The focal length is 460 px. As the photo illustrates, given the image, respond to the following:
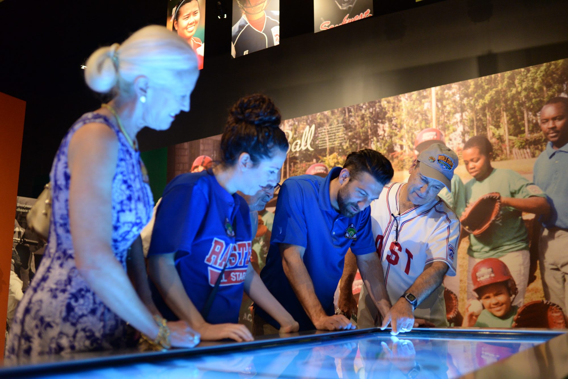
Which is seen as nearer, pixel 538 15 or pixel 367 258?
pixel 367 258

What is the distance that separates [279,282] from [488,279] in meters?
1.70

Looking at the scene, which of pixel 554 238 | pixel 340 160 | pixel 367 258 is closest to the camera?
pixel 367 258

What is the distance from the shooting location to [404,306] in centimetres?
196

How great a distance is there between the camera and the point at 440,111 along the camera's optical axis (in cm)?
344

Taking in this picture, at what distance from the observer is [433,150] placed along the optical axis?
262 cm

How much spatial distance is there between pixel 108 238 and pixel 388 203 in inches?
76.9

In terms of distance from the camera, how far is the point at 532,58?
3227 mm

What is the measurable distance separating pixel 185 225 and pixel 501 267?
2475 mm

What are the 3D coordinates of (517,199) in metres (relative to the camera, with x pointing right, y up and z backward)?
(1.54, -0.06, -3.04)

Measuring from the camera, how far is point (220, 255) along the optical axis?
1.37 metres

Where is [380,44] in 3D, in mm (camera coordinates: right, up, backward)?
(837, 1257, -3975)

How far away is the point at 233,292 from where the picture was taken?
4.78ft

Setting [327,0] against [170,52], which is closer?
[170,52]

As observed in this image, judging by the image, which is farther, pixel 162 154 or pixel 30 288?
pixel 162 154

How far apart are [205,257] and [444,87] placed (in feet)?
8.88

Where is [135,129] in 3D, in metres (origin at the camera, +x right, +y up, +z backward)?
(-0.36, 0.15, -1.12)

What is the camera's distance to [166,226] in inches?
50.6

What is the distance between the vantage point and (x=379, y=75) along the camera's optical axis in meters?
3.95

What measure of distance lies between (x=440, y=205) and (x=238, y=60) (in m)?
3.08

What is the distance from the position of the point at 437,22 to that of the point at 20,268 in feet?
15.6

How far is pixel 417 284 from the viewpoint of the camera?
7.37 feet

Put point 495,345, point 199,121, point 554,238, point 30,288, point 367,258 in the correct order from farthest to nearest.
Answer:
point 199,121 > point 554,238 > point 367,258 > point 495,345 > point 30,288
